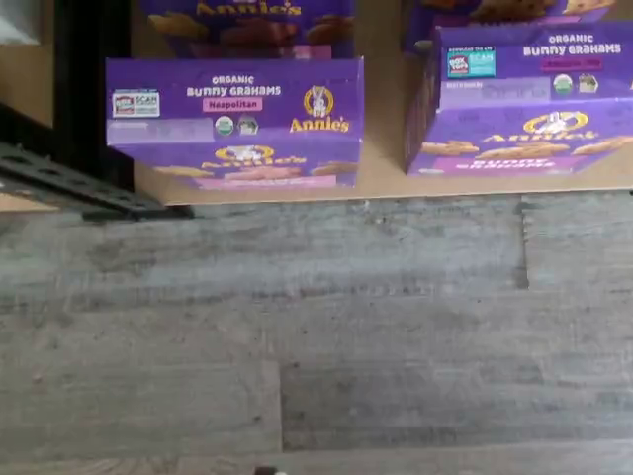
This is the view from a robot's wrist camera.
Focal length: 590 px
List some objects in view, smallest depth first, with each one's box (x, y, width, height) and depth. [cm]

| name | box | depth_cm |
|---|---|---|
| purple cracker box | [407, 22, 226, 154] | 31.2 |
| purple cracker box | [107, 58, 257, 131] | 31.3 |
| purple cracker box | [141, 0, 214, 59] | 40.9 |

